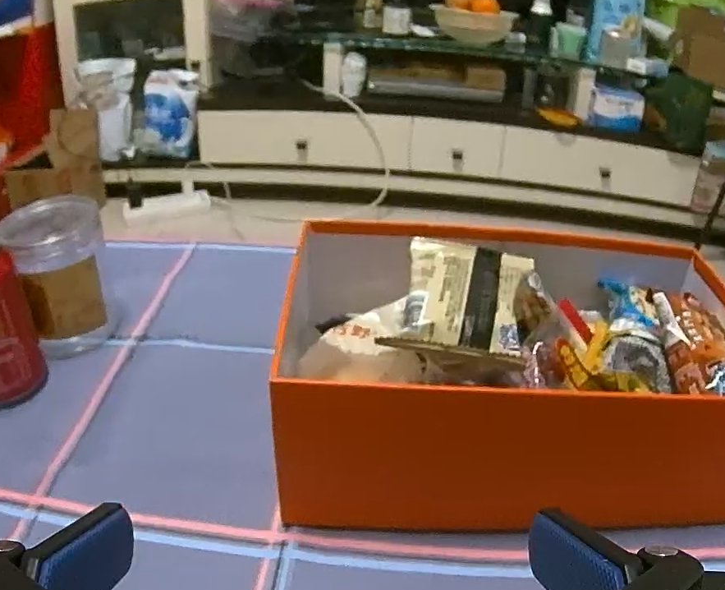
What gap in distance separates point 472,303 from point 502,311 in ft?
0.05

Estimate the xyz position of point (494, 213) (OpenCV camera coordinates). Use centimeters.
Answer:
(35.6, -22.5, 162.5)

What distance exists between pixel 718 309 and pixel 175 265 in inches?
18.15

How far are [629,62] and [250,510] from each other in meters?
1.58

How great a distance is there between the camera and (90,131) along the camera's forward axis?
1.56m

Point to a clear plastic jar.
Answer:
(61, 285)

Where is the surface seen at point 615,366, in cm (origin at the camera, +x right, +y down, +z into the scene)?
(14.0, 3.7, 31.7)

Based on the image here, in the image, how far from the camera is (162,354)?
0.44 metres

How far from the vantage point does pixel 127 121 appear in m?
1.62

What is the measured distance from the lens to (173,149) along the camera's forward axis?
5.344 ft

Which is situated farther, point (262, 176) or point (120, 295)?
point (262, 176)

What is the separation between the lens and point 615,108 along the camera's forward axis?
1491mm

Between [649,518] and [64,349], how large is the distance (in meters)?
0.42

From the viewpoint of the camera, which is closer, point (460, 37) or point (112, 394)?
point (112, 394)

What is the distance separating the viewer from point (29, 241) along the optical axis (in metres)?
0.39

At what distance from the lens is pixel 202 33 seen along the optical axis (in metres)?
1.56

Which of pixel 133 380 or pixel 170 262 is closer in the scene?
pixel 133 380

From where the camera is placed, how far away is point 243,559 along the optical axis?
295 mm
